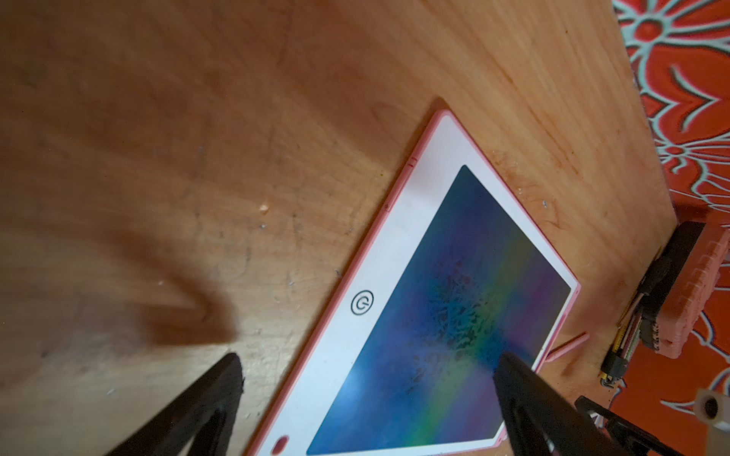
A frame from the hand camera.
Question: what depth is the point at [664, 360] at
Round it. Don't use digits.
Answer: Sixty-four centimetres.

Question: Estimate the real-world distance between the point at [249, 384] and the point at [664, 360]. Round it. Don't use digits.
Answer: Ninety-nine centimetres.

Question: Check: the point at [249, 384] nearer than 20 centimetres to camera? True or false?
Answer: True.

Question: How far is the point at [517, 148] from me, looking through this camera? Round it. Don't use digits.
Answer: Seventeen centimetres.

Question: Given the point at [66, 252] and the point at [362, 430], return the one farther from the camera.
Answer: The point at [362, 430].

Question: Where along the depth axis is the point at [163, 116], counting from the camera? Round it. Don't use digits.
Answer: Eight centimetres.

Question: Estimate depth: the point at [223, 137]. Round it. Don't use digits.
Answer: Eight centimetres.

